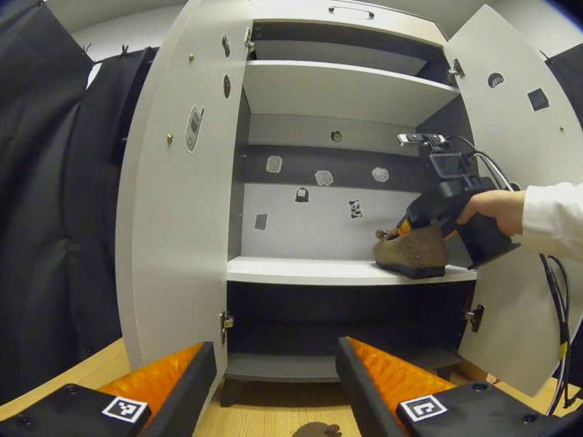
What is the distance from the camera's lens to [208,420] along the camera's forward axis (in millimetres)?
334

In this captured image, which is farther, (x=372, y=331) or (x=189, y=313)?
(x=372, y=331)

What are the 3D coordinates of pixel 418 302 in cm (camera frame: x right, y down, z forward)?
(35.3, 25.5, 62.3)

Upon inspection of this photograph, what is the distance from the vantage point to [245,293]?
2.128 ft

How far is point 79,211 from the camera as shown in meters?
0.758

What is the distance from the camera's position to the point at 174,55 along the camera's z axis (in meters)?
0.164

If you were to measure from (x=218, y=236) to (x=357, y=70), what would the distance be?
0.452 metres

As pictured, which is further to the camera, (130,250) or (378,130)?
(378,130)

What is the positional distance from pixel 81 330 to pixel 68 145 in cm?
85.7

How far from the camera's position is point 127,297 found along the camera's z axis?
0.489 ft

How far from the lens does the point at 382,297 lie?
0.660 metres

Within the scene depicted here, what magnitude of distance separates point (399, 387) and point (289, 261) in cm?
52.3

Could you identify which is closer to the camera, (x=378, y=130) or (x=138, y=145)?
(x=138, y=145)

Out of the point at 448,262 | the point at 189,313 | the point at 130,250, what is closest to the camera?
the point at 130,250

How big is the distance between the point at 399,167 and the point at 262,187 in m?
0.381

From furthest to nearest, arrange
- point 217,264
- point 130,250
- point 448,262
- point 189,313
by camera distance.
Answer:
point 448,262
point 217,264
point 189,313
point 130,250

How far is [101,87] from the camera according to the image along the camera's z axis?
0.800 meters

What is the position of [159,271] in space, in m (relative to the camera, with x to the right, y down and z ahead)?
(-0.108, 0.049, 0.191)

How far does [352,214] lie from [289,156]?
237 mm

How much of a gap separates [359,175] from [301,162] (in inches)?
6.18

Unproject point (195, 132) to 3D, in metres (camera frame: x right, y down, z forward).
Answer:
(-0.101, -0.105, 0.251)

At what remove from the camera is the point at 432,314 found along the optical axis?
551 millimetres

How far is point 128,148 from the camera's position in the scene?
0.156 metres
